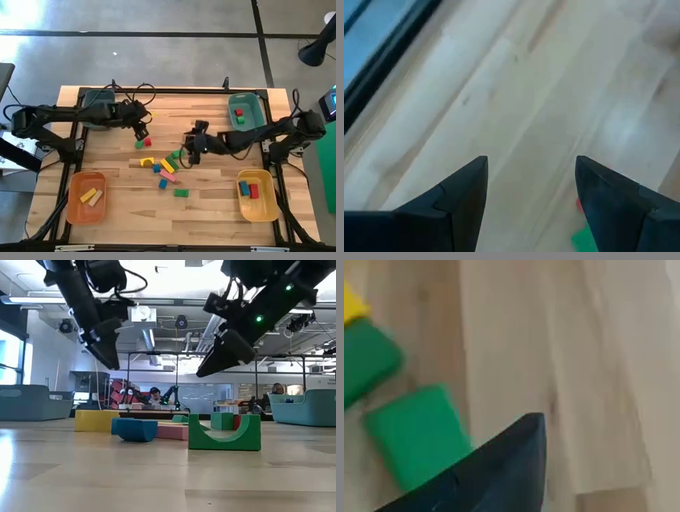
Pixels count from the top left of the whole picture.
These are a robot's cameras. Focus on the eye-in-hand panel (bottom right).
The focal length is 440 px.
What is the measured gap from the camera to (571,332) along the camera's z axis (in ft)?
0.78

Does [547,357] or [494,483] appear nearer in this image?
[494,483]

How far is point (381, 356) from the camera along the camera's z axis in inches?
7.65

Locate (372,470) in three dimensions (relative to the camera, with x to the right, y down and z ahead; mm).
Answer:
(-54, 33, 191)

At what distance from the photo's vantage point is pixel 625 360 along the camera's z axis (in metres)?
0.24

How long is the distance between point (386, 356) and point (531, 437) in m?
0.12

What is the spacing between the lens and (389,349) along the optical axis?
19.6 cm

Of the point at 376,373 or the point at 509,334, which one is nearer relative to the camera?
the point at 376,373

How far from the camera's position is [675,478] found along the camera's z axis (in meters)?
0.22

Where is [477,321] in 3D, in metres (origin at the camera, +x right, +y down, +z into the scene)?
(-0.016, -0.032, 0.227)

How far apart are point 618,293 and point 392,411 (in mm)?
148

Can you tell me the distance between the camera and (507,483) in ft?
0.26

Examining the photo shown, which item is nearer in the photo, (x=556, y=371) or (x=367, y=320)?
(x=367, y=320)

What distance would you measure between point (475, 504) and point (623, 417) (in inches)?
6.78

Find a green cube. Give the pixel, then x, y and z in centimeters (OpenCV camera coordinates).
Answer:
[422,436], at (-3.3, 1.9, 18.0)

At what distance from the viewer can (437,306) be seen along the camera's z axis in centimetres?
22.5

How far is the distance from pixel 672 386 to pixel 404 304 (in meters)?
0.15

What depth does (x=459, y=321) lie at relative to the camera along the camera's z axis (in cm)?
22.4
